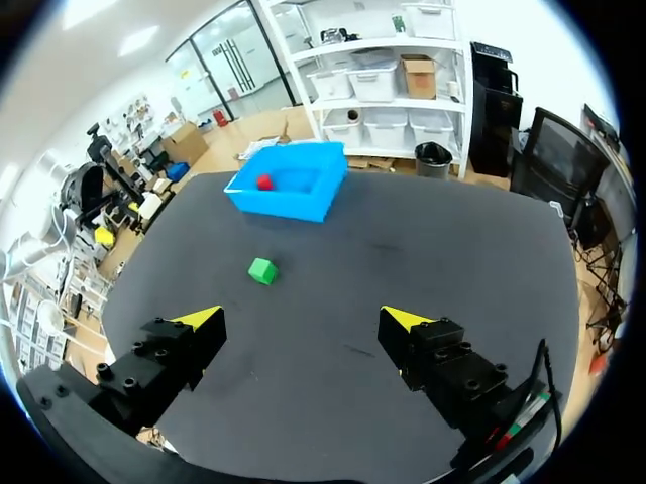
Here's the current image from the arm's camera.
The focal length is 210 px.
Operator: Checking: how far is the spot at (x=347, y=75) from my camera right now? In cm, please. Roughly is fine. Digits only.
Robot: 106
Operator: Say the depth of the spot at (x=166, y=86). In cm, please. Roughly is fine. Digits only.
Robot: 297
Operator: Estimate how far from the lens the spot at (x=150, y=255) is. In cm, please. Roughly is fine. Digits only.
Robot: 51
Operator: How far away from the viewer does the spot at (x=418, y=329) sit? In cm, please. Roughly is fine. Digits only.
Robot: 8
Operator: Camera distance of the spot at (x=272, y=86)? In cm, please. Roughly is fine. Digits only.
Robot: 289
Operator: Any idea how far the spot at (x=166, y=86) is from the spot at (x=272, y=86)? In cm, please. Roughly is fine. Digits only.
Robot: 264
